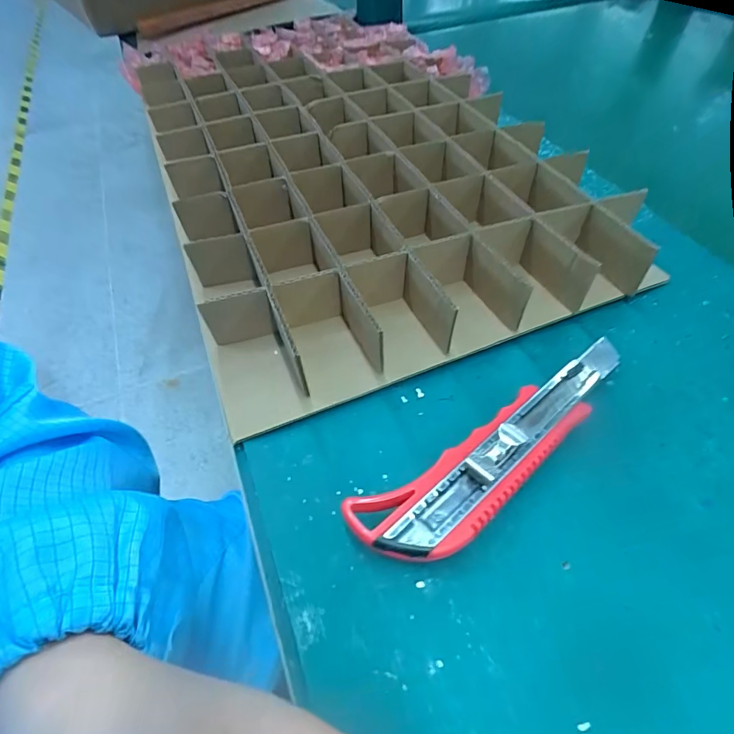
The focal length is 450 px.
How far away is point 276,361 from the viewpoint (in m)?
0.278

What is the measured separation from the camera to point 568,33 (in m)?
0.850

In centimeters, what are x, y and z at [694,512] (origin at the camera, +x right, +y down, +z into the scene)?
(15.8, 7.1, 21.6)

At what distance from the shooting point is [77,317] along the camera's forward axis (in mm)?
1384

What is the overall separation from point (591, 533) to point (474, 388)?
0.096 metres

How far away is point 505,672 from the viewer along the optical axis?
0.180 m

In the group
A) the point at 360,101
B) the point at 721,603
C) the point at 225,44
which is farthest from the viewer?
the point at 225,44

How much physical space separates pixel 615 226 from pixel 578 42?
84.7 centimetres

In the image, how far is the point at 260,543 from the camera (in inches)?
8.54

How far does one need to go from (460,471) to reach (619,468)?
8.4cm

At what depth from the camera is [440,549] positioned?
192 mm

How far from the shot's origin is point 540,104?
983 millimetres

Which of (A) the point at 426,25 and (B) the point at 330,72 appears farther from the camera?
(A) the point at 426,25

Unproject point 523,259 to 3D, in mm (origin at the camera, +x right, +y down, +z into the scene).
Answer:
(108, -74, 309)

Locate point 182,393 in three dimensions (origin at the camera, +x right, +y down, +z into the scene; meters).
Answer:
(-0.494, 0.071, 1.192)

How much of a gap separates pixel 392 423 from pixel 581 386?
107 mm

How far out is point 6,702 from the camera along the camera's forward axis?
120 mm

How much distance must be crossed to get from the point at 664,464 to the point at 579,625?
95mm

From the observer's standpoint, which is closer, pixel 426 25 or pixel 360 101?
pixel 360 101

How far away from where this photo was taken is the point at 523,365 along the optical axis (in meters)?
0.277

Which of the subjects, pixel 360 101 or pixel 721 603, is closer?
pixel 721 603

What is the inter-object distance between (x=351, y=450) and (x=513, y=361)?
117mm

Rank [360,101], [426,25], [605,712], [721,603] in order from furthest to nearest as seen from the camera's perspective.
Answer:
1. [426,25]
2. [360,101]
3. [721,603]
4. [605,712]
